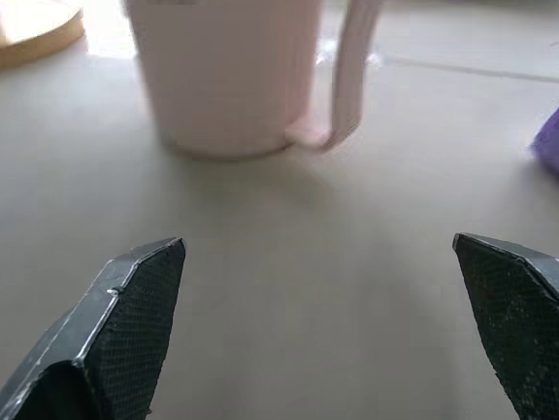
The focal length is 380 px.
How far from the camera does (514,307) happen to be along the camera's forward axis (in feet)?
0.25

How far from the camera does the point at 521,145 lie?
0.619 feet

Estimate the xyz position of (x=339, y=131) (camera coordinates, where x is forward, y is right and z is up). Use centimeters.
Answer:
(16.7, 2.6, 3.4)

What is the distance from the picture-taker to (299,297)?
0.12 m

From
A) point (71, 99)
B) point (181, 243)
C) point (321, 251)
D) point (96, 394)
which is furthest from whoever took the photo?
point (71, 99)

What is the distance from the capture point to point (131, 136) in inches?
7.34

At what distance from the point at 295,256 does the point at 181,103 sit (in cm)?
8.6

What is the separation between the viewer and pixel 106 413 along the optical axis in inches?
2.40

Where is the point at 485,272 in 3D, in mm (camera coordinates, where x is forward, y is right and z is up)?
(87, 47, -14)

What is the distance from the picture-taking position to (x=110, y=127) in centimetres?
19.1

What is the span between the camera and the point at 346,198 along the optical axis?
158 millimetres

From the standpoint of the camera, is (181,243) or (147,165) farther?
(147,165)

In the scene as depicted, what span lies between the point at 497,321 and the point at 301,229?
7.6cm

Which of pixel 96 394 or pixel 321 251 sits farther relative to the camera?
pixel 321 251

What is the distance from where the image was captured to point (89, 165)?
171 millimetres

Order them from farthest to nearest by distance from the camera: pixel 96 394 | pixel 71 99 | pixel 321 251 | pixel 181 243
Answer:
pixel 71 99
pixel 321 251
pixel 181 243
pixel 96 394

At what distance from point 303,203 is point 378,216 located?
3.0 centimetres

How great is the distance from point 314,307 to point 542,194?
119 millimetres

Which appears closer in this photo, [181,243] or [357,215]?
[181,243]

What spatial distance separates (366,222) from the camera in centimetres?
14.8

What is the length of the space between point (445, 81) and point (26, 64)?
10.43 inches

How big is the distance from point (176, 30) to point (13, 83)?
146mm

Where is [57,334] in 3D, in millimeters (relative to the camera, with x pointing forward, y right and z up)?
(62, -36, -20)
